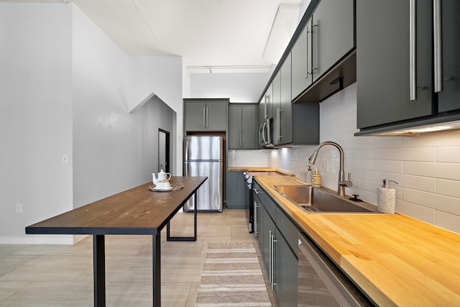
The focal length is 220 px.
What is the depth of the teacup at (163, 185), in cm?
216.6
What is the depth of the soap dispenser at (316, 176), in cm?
231.6
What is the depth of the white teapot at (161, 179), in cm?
223.6
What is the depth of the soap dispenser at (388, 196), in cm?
124.4
